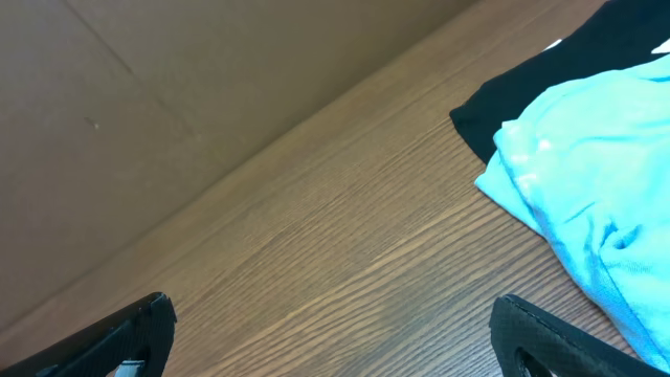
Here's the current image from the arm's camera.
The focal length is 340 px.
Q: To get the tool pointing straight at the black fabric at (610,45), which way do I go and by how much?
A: 11 in to the right and 2 in up to line up with the black fabric at (610,45).
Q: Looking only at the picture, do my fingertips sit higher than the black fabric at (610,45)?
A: No.
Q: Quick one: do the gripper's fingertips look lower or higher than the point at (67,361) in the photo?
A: In the photo, the gripper's fingertips appear higher than the point at (67,361).
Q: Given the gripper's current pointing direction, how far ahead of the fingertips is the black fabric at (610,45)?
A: Roughly 12 in ahead of the tips.
